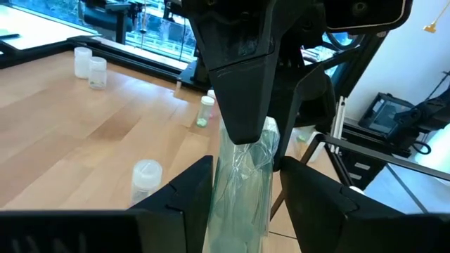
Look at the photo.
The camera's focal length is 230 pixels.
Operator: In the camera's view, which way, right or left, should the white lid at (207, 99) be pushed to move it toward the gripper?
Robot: right
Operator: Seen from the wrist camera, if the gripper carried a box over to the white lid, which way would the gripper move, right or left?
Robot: left
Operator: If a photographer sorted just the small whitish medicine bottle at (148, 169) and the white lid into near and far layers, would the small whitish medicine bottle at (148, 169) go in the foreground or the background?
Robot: the foreground
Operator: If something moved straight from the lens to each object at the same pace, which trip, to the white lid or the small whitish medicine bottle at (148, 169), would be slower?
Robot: the white lid
